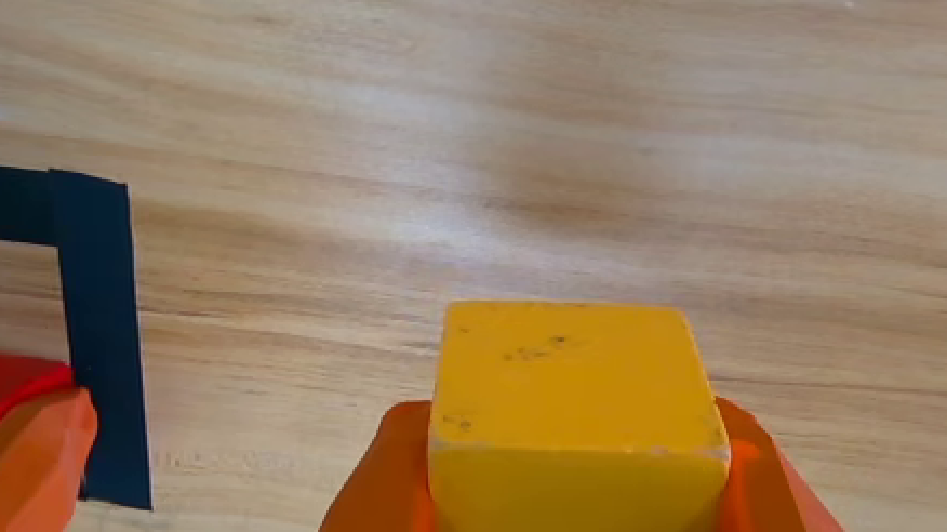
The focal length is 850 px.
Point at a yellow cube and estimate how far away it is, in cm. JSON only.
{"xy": [580, 455], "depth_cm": 11.2}
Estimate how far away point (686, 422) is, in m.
0.117
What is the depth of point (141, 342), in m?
0.233
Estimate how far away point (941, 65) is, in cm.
19.6
